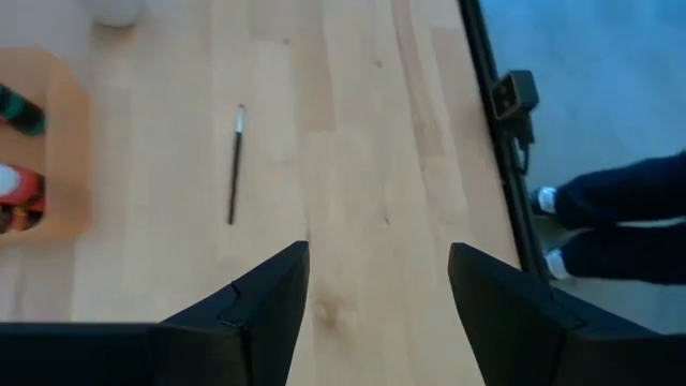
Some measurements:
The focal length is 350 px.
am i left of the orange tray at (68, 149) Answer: no
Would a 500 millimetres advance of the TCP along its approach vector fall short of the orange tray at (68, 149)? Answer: no
